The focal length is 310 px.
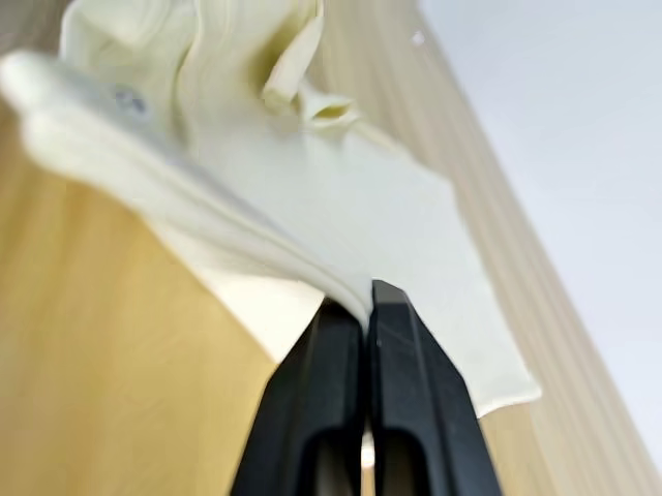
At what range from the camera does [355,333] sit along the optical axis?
66mm

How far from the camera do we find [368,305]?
0.071 m

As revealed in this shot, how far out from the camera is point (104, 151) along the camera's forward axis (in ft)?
0.306

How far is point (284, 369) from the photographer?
63 mm

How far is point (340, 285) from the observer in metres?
0.072

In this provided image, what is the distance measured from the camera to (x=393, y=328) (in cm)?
6.5

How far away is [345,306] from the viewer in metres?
0.069
